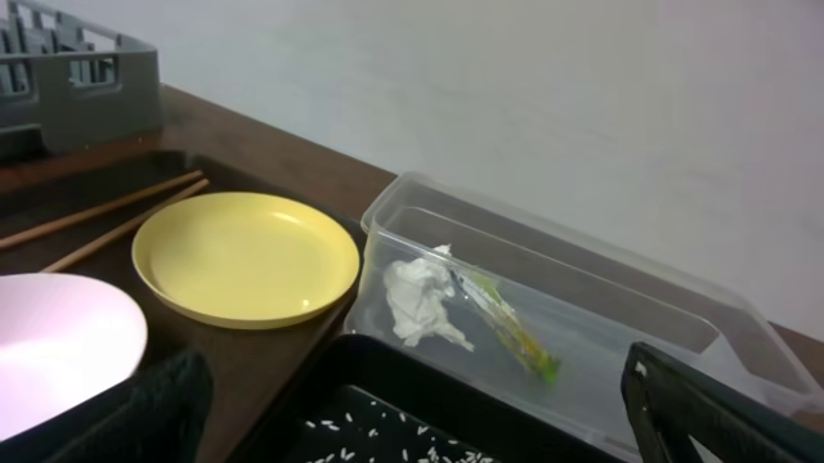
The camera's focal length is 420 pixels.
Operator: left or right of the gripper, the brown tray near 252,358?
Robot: Left
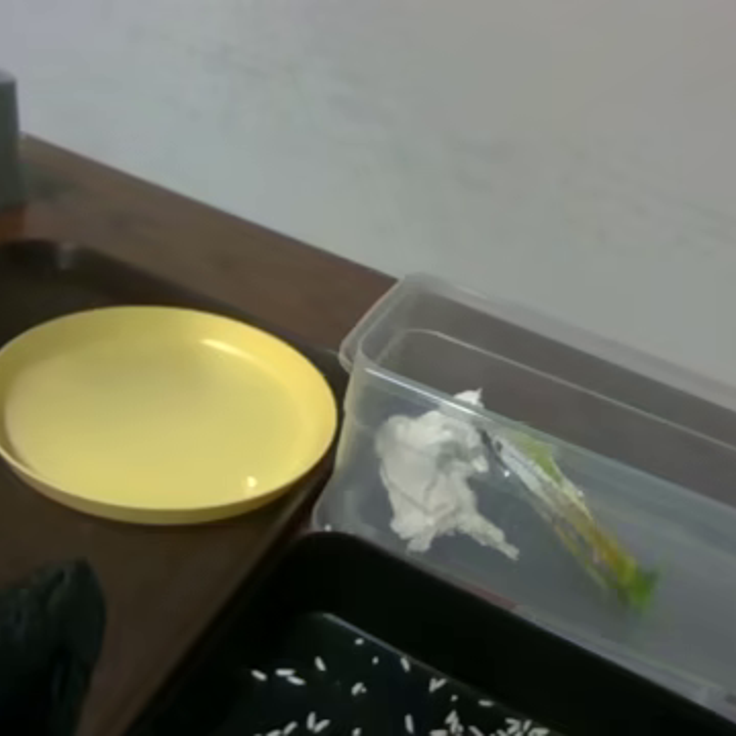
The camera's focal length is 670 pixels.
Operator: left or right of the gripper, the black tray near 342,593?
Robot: Left
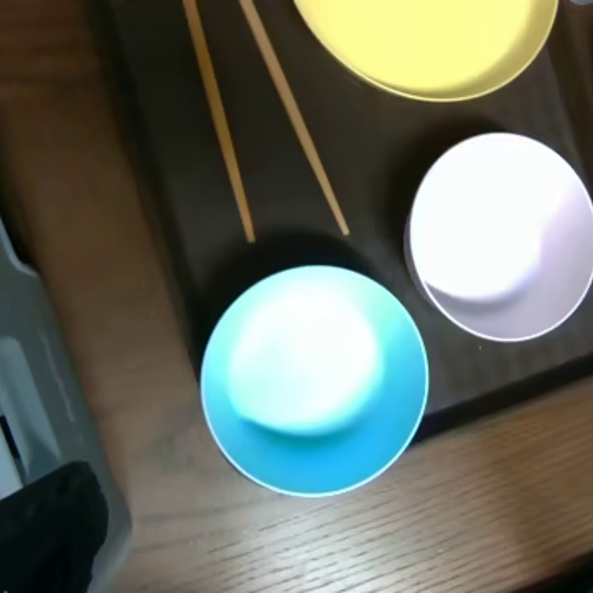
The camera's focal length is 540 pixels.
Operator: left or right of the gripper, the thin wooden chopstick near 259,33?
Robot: Left
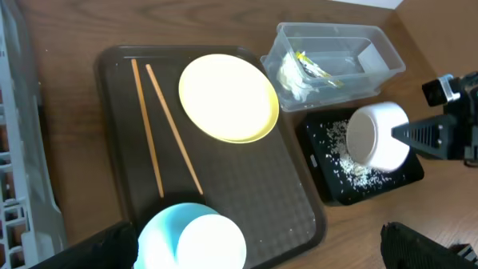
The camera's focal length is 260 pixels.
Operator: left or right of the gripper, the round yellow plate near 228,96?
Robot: Left
